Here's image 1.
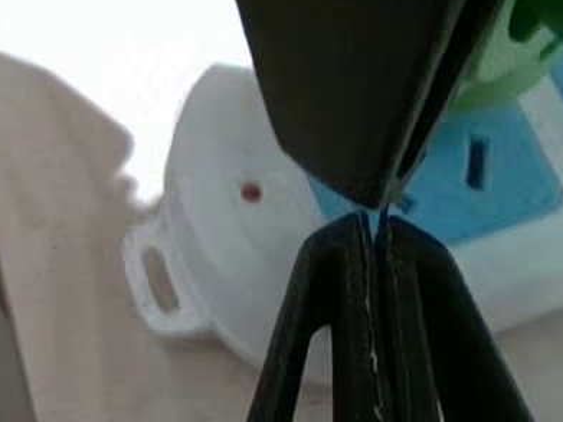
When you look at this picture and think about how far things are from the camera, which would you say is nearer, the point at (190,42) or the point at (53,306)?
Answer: The point at (53,306).
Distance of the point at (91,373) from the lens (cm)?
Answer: 17.1 cm.
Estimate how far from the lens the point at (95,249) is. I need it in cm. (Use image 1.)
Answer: 18.7 cm.
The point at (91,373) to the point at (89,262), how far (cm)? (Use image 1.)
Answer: 2.4 cm.
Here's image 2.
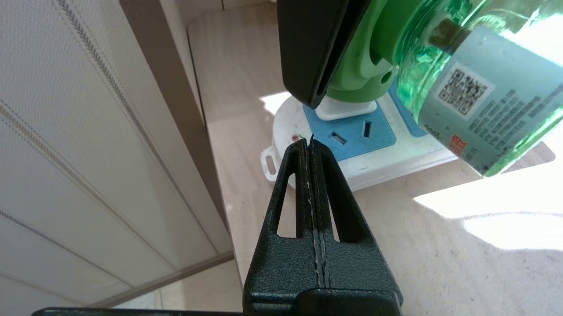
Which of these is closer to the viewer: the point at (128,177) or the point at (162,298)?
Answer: The point at (128,177).
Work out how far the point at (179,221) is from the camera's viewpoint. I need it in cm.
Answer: 64.0 cm.
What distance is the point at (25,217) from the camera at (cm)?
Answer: 45.4 cm.
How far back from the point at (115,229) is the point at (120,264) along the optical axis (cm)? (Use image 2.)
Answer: 9.6 cm.
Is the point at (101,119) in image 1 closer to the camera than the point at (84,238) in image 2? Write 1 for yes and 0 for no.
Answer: 1
